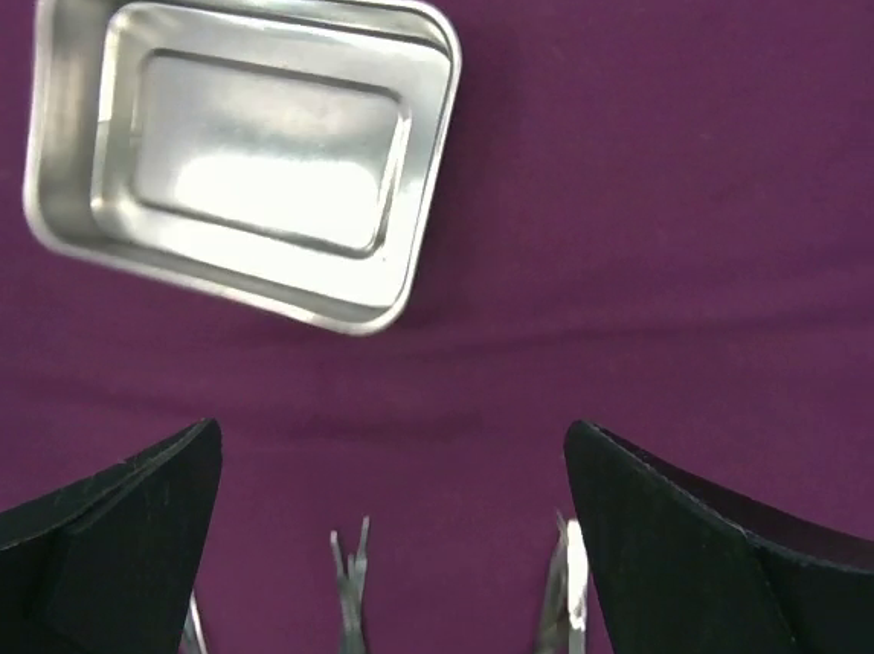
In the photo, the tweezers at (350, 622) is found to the left of the gripper.
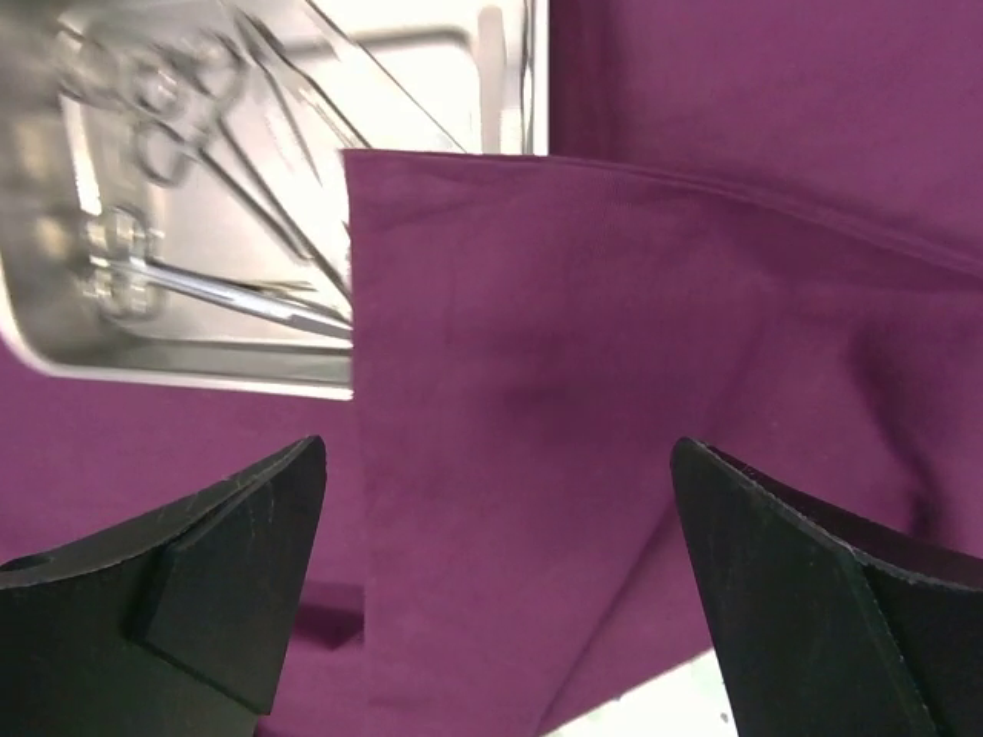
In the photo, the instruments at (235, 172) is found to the left of the gripper.
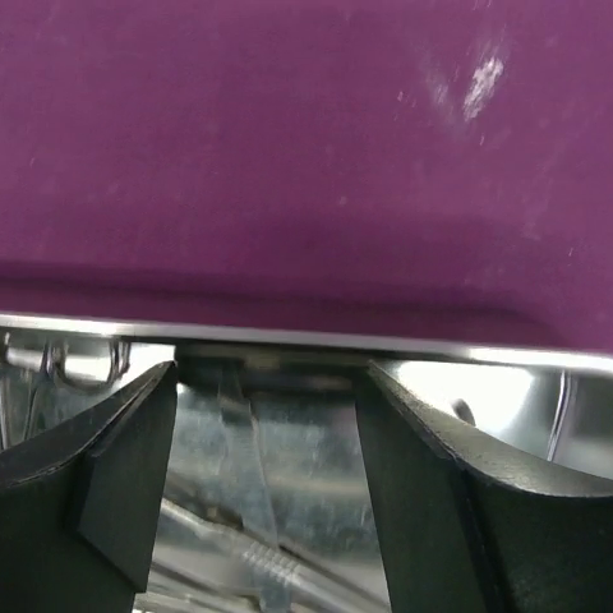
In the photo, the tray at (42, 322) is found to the left of the gripper.
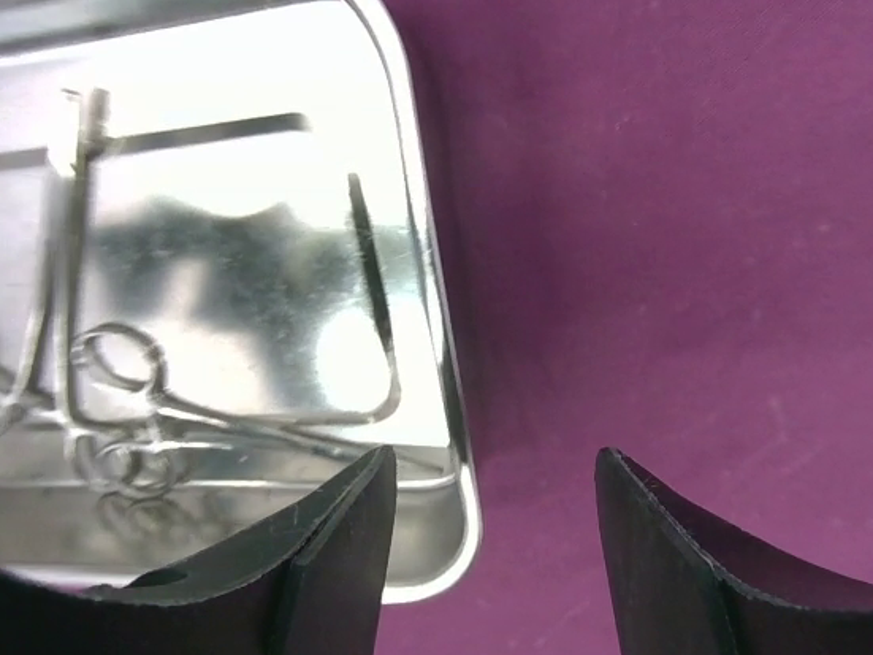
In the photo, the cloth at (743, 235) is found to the right of the gripper.
